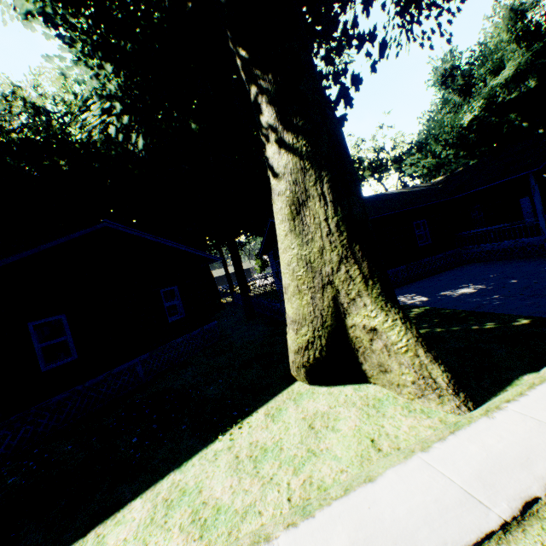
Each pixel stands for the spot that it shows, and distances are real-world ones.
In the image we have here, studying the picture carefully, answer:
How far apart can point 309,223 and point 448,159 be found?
51793 mm

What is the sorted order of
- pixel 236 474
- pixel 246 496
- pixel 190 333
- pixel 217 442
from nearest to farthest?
pixel 246 496
pixel 236 474
pixel 217 442
pixel 190 333

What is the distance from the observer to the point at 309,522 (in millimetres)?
3381

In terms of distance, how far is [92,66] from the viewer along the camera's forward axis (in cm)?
1132

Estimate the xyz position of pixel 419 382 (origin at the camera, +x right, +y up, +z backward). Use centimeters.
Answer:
(277, -208, -518)

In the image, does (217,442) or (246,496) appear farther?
(217,442)

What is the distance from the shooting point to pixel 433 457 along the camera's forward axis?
3.82 meters

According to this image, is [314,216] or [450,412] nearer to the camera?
[450,412]

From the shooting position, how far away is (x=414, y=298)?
12984mm

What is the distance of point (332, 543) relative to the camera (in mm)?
3074

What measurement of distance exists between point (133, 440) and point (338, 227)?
7187mm

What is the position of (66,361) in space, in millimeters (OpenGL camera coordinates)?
(-6909, -2949, -9117)

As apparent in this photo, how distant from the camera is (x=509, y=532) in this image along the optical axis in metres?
2.71

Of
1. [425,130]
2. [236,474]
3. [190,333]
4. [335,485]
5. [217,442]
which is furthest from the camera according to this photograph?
[425,130]

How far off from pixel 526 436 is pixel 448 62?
188 feet

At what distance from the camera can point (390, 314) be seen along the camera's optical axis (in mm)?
5797

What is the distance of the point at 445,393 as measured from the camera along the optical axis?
4.86 metres

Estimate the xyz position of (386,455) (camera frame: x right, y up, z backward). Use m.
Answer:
(1.74, -2.81, -4.20)

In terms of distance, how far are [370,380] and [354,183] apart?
189 inches

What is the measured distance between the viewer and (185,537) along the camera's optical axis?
374 cm

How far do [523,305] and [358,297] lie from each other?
6327 mm

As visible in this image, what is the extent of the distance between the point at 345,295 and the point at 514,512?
4143 millimetres

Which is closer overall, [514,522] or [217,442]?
[514,522]
